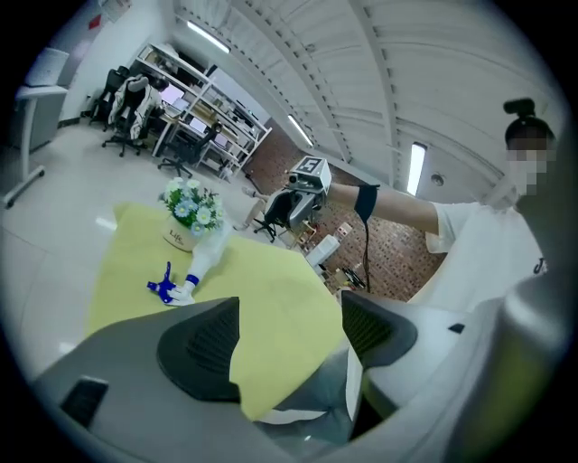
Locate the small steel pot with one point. no small steel pot in view
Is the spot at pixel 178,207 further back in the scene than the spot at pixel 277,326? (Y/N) N
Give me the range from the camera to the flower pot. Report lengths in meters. 0.30 m
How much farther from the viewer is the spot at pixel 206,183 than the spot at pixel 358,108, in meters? 0.72 m
